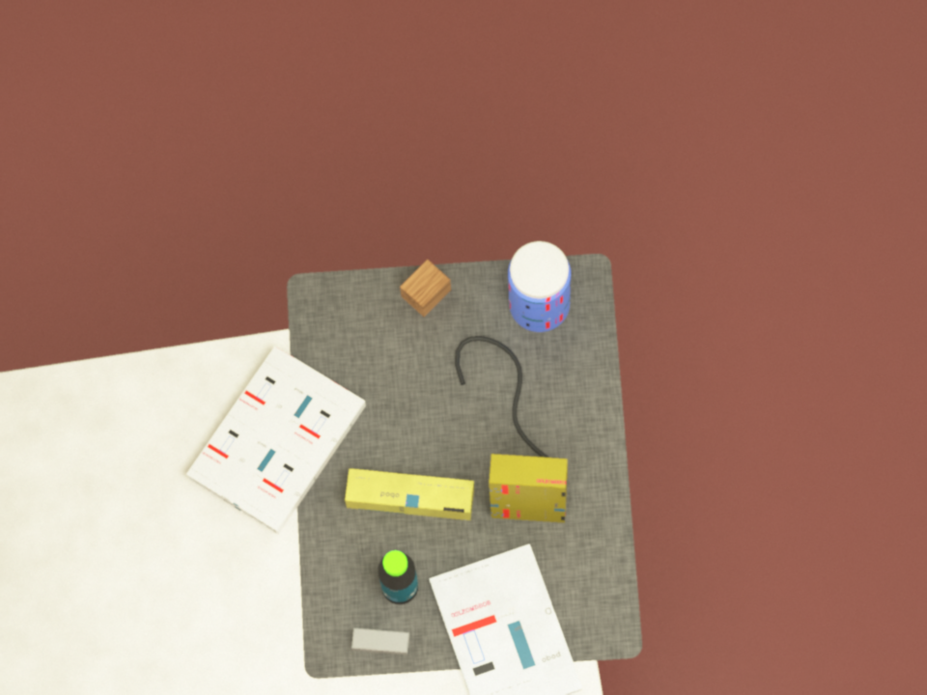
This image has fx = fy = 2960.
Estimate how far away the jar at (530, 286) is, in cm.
388.2
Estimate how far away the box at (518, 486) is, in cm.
381.7
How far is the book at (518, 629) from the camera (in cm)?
390.1
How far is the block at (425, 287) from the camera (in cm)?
407.8
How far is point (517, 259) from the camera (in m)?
3.906
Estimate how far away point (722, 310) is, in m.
4.953
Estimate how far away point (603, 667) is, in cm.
476.9
